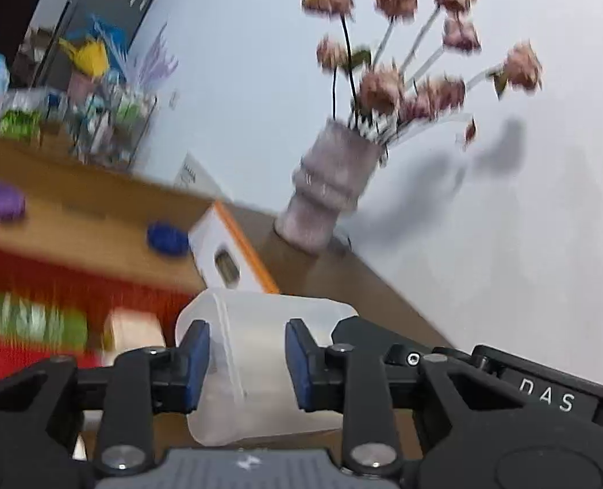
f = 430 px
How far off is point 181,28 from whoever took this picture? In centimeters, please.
Depth: 203.0 centimeters.
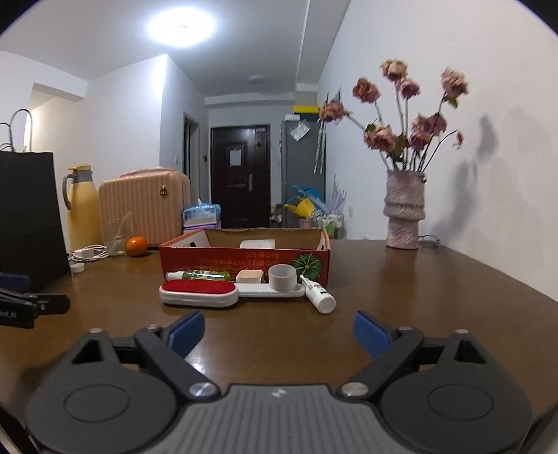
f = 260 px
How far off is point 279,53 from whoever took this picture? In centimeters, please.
Depth: 264.6 centimeters.
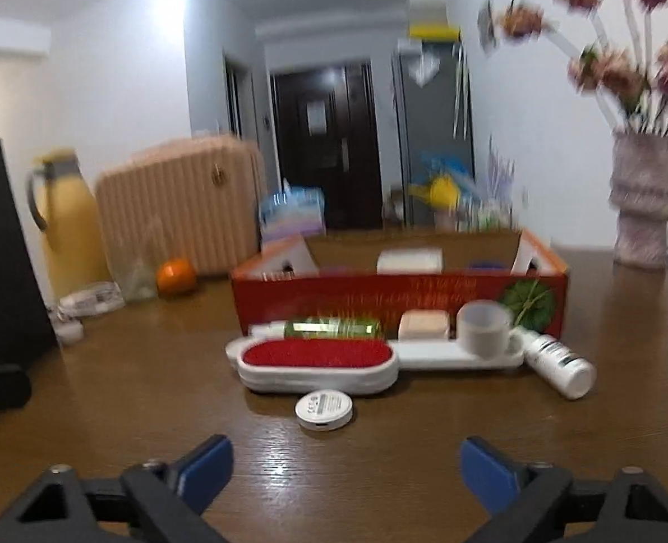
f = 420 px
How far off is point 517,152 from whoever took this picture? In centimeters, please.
Depth: 194.1 centimeters.
